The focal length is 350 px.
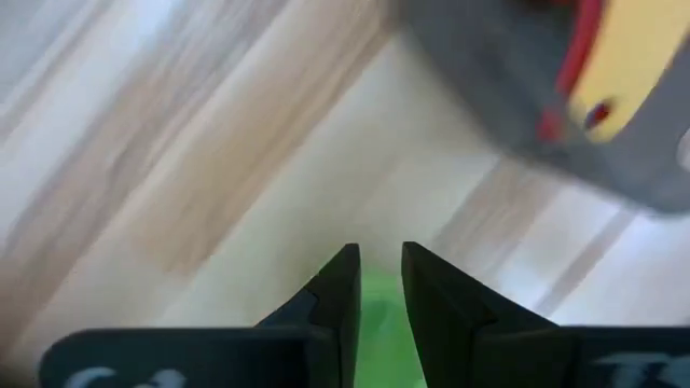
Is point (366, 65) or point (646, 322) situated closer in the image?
point (366, 65)

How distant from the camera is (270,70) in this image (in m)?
0.16

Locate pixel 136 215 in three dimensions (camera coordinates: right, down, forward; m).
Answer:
(-0.097, 0.008, 0.159)

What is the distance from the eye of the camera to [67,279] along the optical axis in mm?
160

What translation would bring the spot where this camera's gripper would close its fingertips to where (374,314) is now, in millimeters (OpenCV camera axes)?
(4, 45, 82)

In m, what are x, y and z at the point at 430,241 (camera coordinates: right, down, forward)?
(0.046, 0.025, 0.195)

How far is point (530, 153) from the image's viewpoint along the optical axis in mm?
194

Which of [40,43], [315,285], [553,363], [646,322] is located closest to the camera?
[553,363]

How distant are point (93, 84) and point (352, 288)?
14.3 cm

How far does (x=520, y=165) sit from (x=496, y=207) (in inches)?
1.06

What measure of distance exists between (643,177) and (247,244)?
0.24m

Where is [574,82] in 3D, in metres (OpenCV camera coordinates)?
(0.081, -0.041, 0.124)

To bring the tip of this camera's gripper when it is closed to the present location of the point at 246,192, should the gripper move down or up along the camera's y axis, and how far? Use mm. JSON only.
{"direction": "up", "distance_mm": 22}

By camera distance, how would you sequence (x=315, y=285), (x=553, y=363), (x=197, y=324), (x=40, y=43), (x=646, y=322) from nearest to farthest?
(x=553, y=363), (x=315, y=285), (x=40, y=43), (x=197, y=324), (x=646, y=322)

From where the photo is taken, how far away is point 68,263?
0.16 metres

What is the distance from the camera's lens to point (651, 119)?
20.6cm

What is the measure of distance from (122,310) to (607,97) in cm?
22.9

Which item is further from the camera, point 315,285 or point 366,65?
point 366,65

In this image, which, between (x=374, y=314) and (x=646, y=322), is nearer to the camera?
(x=374, y=314)

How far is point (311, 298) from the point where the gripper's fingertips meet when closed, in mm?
44

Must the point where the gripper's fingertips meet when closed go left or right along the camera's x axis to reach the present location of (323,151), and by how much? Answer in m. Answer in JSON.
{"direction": "left", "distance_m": 0.022}

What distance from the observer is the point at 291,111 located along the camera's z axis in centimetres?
16.3

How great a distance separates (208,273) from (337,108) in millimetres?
103

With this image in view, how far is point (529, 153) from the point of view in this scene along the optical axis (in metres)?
0.19

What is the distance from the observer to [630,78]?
0.409ft

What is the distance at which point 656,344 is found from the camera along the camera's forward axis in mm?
35

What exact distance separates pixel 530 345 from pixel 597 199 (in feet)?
0.71
